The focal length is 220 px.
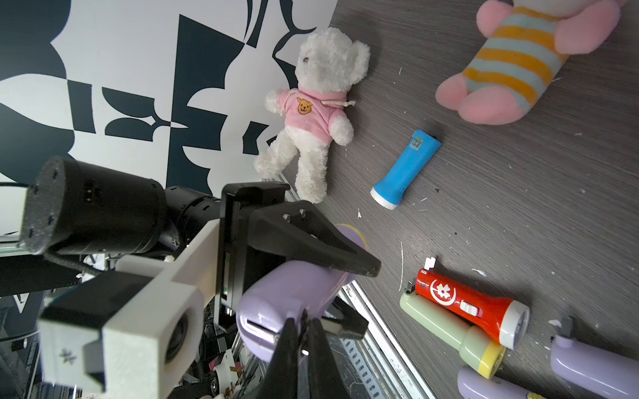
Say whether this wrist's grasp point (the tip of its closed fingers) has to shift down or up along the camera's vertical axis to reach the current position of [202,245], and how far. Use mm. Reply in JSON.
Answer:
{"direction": "up", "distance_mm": 26}

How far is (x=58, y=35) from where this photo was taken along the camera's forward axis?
376mm

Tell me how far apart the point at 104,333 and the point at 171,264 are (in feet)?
0.122

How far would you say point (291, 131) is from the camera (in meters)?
0.481

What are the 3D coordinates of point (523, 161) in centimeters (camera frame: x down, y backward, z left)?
(-4.4, -25.8, -24.9)

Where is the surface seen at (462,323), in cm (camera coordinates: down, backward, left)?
(14.5, -28.4, -19.7)

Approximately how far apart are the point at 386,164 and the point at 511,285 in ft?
0.750

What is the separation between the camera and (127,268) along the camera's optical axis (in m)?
0.109

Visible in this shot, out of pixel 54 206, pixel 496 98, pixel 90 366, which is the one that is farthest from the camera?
pixel 496 98

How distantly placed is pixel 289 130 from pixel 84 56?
0.388 metres

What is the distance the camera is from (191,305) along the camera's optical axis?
9.8 cm

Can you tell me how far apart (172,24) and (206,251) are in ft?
1.663

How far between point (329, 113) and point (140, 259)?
396 millimetres

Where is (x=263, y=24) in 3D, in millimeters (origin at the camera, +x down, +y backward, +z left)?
(-379, -511, 101)

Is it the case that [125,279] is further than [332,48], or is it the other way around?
[332,48]

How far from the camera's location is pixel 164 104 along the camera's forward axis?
1.673ft

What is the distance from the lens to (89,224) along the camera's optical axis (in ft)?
0.444

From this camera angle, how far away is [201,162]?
2.069ft

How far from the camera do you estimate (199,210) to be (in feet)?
0.621

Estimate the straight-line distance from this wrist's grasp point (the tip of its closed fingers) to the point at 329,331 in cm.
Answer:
5.1

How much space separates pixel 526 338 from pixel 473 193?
0.541 ft

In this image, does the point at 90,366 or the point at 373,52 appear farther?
the point at 373,52

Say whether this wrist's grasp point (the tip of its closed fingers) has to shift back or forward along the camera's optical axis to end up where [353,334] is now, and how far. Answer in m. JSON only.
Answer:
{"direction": "forward", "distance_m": 0.044}

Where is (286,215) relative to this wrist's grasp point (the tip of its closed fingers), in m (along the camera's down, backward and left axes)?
(-0.042, -0.057, 0.015)

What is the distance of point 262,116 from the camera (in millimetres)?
642

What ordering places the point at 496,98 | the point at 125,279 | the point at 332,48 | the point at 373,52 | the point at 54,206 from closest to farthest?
the point at 125,279 < the point at 54,206 < the point at 496,98 < the point at 332,48 < the point at 373,52

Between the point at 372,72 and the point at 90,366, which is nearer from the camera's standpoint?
the point at 90,366
